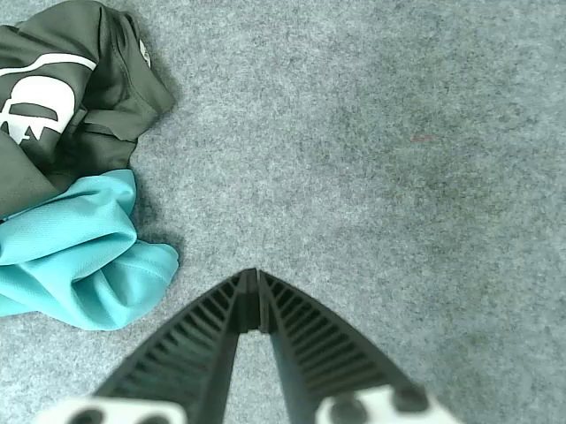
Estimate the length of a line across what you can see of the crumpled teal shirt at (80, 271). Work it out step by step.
Physical size: about 8.7 cm
Endpoints: (43, 204), (113, 330)
Apparent size = sqrt((113 - 43)^2 + (330 - 204)^2) = 144 px
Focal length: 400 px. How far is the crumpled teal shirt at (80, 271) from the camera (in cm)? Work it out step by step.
Depth = focal length * physical size / apparent size = 400 * 8.7 / 144 = 24.2 cm
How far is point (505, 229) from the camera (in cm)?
26.0
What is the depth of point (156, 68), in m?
0.283
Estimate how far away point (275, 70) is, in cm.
27.6
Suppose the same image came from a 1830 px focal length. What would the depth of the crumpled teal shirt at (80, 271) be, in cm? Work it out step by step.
Depth = focal length * physical size / apparent size = 1830 * 8.7 / 144 = 110.6 cm
